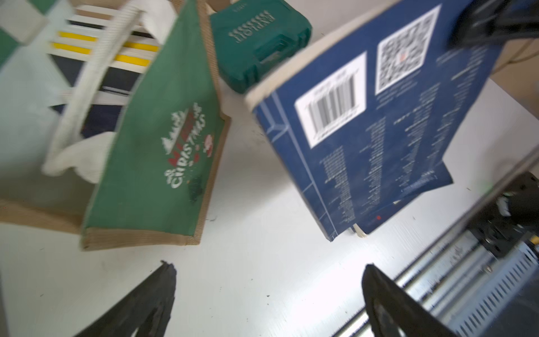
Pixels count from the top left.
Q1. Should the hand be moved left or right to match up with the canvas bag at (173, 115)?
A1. left

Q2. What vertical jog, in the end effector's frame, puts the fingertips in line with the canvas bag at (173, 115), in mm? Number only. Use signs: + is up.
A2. 42

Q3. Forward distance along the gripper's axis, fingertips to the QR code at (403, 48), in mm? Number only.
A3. 41

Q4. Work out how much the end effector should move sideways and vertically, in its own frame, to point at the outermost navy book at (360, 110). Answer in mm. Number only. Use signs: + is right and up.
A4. (52, 67)

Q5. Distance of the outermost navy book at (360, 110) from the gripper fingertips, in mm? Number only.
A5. 97

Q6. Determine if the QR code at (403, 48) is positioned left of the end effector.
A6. No.

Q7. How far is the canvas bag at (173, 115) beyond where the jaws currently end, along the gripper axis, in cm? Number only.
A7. 15

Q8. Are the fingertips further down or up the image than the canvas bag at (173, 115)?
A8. Down.

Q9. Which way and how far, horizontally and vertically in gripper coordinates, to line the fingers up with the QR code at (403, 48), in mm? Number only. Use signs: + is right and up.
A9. (64, 95)

